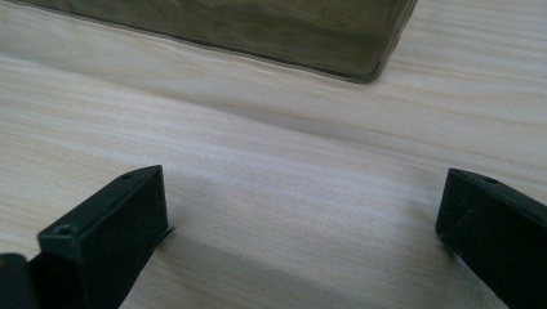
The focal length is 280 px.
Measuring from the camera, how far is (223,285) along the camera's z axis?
91 mm

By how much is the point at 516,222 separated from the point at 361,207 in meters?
0.048

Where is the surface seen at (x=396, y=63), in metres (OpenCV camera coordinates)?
(0.060, -0.044, 0.135)

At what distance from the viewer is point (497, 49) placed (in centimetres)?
14.0

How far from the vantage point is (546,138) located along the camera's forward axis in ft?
0.383

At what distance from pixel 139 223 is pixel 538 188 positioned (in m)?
0.140

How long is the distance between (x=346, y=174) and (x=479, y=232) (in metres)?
0.047

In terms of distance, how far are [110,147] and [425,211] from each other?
12.4cm

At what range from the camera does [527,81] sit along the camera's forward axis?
13.1 cm

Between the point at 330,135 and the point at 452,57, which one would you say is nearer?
the point at 330,135

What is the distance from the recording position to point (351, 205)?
0.338 feet

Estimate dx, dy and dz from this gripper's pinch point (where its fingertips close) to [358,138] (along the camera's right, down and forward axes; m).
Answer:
(0.026, -0.013, 0.004)

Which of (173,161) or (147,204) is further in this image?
(173,161)

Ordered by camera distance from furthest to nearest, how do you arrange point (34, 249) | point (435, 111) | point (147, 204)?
point (435, 111) > point (34, 249) > point (147, 204)

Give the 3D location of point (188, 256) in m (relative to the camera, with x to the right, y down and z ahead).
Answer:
(-0.028, 0.035, 0.094)

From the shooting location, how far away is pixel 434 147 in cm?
11.5

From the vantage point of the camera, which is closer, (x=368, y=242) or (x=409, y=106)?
(x=368, y=242)

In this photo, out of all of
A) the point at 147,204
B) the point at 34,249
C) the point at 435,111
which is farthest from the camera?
the point at 435,111

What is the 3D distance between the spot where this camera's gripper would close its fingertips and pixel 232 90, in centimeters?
4.6

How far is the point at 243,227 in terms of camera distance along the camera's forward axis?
99mm

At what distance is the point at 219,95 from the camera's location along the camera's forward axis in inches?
4.91

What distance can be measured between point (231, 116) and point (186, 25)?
1.99 inches

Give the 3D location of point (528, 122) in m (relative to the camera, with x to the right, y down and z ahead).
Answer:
(0.110, -0.014, 0.120)

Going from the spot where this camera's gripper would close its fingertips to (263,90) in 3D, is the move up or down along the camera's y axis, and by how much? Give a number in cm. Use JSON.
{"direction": "up", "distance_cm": 3.5}

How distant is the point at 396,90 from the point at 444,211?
0.065 m

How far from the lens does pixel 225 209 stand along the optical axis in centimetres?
10.2

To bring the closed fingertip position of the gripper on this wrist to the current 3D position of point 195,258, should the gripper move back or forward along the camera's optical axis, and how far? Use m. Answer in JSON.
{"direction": "back", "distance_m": 0.018}
